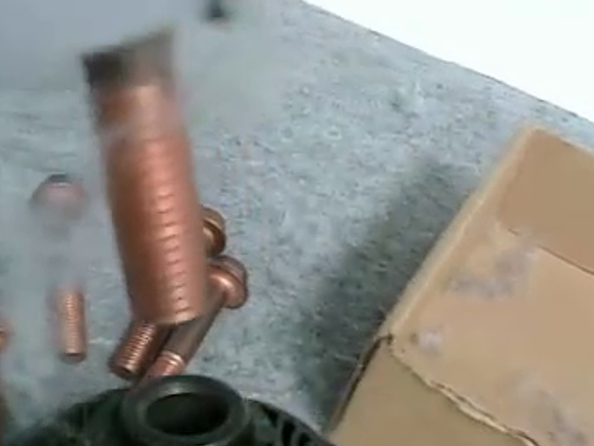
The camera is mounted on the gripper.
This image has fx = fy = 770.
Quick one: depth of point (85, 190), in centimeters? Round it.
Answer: about 30 cm
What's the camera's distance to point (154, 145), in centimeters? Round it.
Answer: about 8 cm
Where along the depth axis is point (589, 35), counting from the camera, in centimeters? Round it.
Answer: about 46 cm
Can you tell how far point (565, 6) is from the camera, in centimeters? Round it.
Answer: about 45 cm
